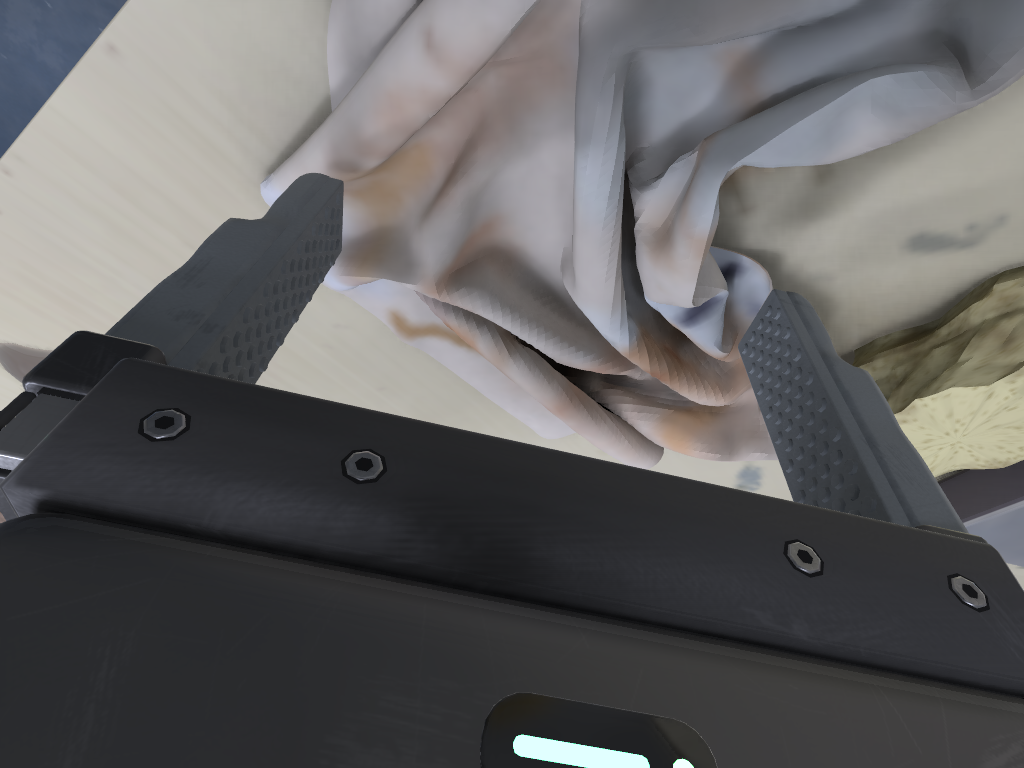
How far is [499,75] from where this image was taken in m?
0.139

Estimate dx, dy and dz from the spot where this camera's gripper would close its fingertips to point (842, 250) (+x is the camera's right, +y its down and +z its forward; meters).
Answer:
(0.087, -0.010, 0.020)

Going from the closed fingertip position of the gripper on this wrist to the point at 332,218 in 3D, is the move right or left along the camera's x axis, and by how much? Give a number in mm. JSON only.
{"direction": "left", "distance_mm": 54}

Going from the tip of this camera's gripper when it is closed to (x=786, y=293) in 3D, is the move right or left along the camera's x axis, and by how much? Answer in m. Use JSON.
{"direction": "right", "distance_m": 0.059}

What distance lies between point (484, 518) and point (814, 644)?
0.116 feet

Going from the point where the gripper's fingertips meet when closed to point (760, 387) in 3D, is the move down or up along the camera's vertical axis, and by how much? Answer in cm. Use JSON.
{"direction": "down", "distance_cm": 3.1}

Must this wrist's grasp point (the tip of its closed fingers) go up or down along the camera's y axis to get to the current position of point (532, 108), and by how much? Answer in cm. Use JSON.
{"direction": "up", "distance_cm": 4.0}

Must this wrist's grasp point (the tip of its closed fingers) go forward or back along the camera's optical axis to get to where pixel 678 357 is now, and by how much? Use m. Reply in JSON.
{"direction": "forward", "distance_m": 0.057}

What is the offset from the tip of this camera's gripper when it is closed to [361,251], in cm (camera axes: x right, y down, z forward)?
(-6.0, -1.3, 3.6)

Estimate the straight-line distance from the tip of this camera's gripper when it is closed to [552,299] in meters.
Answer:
0.051

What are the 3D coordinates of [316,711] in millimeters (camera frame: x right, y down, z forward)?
(-15, 24, 42)

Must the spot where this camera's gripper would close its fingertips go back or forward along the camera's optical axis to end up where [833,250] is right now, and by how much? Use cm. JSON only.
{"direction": "forward", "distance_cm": 2.1}

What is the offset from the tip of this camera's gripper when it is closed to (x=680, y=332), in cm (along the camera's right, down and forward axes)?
(5.0, 1.2, 5.7)

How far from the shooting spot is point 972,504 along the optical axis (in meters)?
0.247

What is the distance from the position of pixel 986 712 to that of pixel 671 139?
132 mm

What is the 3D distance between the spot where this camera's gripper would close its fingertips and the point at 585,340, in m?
0.061

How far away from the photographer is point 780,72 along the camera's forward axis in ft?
0.428

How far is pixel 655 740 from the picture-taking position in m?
0.046

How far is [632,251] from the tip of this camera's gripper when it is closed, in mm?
41
